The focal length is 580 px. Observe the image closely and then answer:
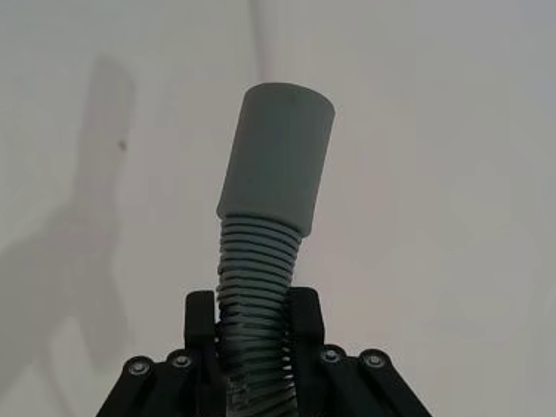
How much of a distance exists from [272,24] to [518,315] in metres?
0.213

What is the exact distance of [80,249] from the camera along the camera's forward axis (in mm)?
192

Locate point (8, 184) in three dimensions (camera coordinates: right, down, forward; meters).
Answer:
(-0.083, -0.008, 0.174)

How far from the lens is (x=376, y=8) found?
33.0 cm

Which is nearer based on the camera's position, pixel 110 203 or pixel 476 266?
pixel 110 203

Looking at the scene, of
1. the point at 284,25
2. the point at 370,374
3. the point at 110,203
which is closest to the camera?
the point at 370,374

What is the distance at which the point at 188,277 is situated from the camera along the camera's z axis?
0.230 metres

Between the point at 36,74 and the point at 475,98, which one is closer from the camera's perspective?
the point at 36,74

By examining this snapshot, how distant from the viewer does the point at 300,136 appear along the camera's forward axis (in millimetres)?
177

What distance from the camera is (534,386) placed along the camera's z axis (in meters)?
0.344

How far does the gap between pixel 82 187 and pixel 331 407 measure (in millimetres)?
112

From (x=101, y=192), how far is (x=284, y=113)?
7.2 cm

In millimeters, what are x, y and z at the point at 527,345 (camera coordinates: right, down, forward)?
(143, 79, 342)

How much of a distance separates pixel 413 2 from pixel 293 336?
0.788 feet

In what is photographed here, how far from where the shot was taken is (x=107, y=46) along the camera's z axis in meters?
0.211

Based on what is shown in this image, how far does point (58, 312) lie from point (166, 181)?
0.068m

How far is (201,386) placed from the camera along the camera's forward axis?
0.150 meters

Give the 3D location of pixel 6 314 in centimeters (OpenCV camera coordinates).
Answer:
(-8.3, 3.2, 16.9)

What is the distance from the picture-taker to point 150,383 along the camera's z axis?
5.58 inches

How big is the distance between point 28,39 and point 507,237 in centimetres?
27.0

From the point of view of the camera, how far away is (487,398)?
1.136 ft

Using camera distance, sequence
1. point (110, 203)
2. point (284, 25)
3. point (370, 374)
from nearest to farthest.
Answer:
point (370, 374) < point (110, 203) < point (284, 25)

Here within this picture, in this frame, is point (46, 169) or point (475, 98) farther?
point (475, 98)
